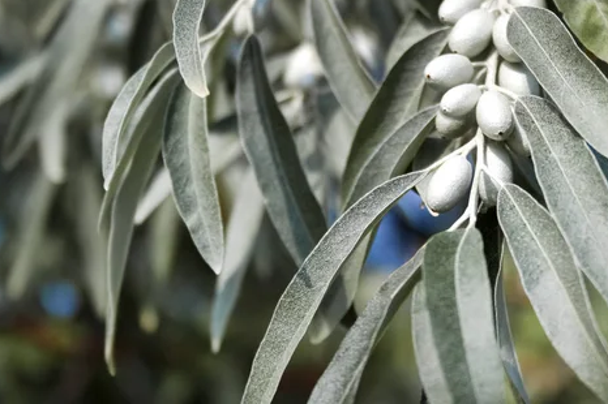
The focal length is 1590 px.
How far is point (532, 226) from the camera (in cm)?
28.4
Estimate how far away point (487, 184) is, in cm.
29.6
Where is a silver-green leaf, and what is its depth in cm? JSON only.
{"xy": [590, 216], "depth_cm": 28.2}
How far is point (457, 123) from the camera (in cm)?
30.3
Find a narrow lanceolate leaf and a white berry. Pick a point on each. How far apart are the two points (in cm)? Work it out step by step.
Narrow lanceolate leaf: at (128, 202), depth ≈ 34.0 cm
White berry: at (449, 184), depth ≈ 29.3 cm
Offset in the image plane ≈ 6.6 cm
Depth offset = 34.0 - 29.3 = 4.7 cm
Total distance = √(offset in the image plane² + depth offset²) = √(6.6² + 4.7²) = 8.1 cm
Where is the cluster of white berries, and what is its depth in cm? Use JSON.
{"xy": [497, 85], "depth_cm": 31.2}
